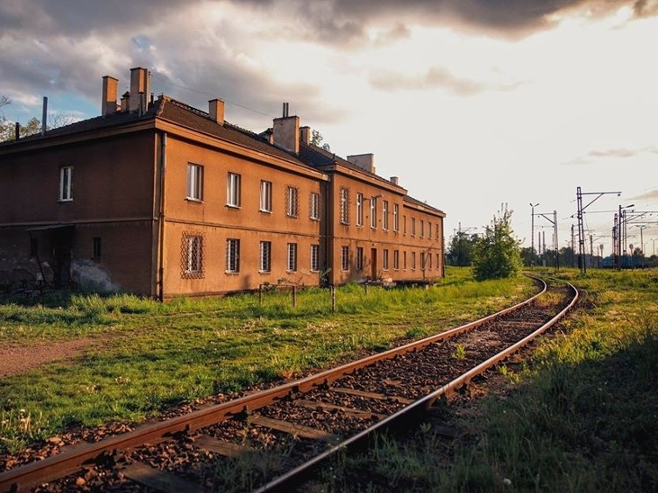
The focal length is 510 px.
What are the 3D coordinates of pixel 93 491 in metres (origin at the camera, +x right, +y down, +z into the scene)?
(-1.75, 1.82, 3.71)

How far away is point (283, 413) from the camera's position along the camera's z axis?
563 cm

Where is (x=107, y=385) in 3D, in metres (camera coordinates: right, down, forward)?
(-3.02, 1.89, 6.82)

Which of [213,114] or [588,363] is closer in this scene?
[588,363]

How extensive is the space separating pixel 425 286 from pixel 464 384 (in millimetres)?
22596

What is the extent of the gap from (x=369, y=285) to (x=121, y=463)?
25.1 meters

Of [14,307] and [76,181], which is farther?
[76,181]

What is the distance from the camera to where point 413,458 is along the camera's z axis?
419 cm

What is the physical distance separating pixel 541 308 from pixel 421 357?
445 inches

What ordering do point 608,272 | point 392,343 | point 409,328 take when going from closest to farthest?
point 392,343
point 409,328
point 608,272

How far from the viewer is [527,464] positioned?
160 inches

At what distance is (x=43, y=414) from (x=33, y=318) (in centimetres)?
862

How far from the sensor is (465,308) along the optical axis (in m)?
17.7

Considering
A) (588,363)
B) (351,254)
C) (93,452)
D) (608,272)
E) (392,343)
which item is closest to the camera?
(93,452)

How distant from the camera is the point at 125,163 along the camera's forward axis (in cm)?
1859

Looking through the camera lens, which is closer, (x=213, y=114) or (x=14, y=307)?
(x=14, y=307)

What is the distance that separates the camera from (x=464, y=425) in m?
5.15

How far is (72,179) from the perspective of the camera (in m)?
20.0

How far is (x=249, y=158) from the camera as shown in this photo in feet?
73.4

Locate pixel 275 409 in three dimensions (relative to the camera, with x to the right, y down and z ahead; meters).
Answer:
(-0.61, 1.86, 5.76)

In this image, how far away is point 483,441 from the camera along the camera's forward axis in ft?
14.9

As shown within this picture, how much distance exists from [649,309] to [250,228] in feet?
49.9

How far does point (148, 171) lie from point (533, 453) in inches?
652
